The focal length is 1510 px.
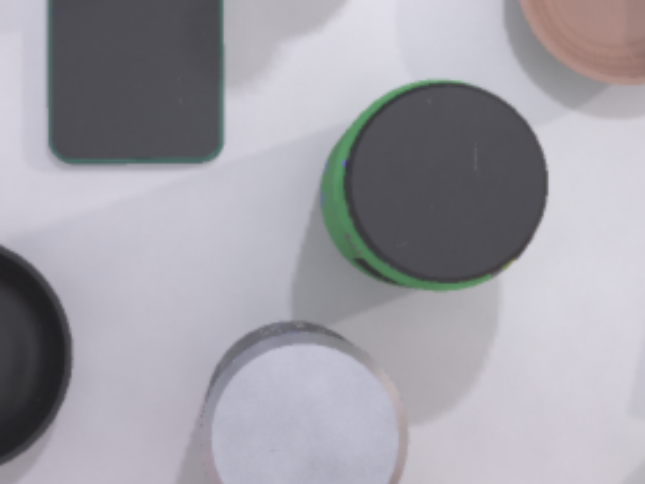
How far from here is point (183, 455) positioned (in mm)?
644

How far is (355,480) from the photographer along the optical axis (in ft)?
1.765

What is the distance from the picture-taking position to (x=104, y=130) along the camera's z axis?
25.03 inches

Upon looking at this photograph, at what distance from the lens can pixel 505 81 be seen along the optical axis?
65.4cm

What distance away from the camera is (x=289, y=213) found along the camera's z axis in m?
0.648

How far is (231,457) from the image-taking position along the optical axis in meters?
0.536

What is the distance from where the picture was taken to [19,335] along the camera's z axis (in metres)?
0.637
